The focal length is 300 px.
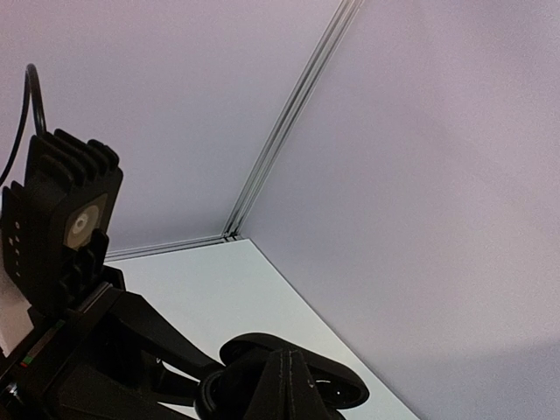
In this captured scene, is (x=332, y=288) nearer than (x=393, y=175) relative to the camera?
No

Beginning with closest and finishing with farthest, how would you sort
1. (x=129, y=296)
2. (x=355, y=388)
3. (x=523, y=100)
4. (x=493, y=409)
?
(x=355, y=388) → (x=129, y=296) → (x=523, y=100) → (x=493, y=409)

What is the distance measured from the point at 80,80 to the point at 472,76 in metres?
0.677

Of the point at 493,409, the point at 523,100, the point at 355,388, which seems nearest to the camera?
the point at 355,388

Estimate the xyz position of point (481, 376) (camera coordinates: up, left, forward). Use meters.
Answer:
(-0.345, -0.413, 0.451)

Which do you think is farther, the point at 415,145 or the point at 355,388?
the point at 415,145

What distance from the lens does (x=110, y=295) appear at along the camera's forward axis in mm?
123

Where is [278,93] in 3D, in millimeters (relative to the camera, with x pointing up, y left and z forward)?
(271, 6, 665)

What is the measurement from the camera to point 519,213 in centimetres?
41.5

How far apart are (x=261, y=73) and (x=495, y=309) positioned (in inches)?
26.44

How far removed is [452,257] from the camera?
500 millimetres

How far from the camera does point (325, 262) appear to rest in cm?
68.8

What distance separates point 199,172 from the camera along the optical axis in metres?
0.663

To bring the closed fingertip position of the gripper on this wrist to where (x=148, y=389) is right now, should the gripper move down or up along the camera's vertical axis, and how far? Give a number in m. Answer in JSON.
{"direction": "down", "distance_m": 0.042}

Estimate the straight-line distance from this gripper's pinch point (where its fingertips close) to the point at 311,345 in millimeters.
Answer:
574

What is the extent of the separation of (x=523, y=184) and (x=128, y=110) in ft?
2.308

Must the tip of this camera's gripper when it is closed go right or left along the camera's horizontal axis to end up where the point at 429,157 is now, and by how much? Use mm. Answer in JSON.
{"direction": "right", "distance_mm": 283}

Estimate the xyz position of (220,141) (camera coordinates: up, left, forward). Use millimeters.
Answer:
(151, 136, 645)

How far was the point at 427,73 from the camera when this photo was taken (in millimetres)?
505

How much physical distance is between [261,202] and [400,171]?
384 mm

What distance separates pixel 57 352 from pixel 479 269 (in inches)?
23.55

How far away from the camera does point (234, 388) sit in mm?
92

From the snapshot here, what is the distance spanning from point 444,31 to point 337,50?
255 mm

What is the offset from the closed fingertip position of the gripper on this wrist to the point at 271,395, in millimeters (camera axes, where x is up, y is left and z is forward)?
(6, 4, -27)

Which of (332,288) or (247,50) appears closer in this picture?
(247,50)

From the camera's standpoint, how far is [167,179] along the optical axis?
608 mm

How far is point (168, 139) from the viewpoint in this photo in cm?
54.5
